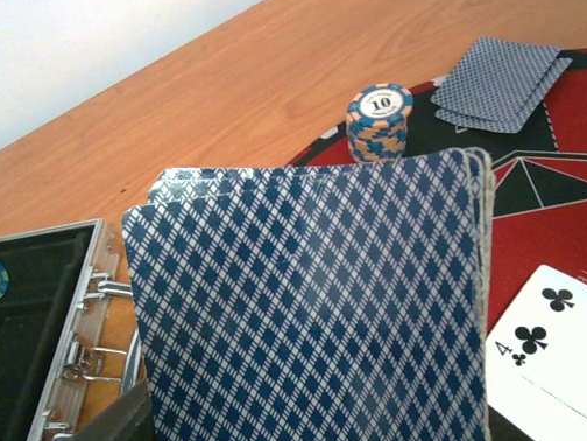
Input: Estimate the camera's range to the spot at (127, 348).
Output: 29 cm
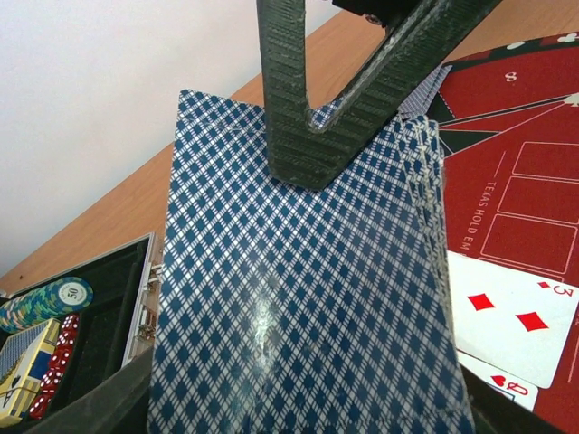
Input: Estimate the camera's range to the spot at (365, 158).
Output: 8 cm
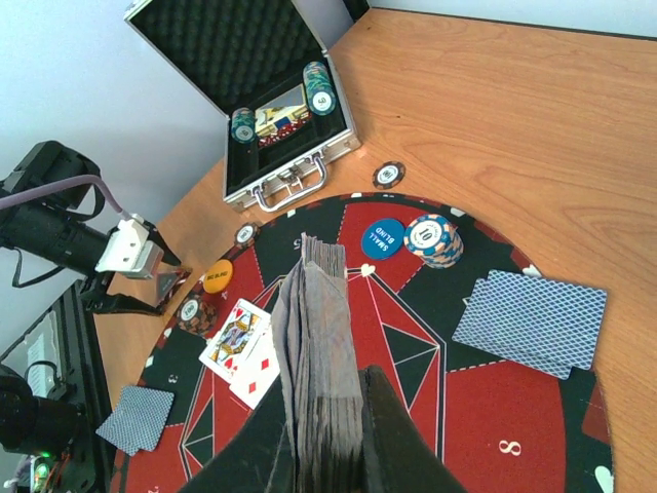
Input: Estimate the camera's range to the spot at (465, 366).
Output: 32 cm
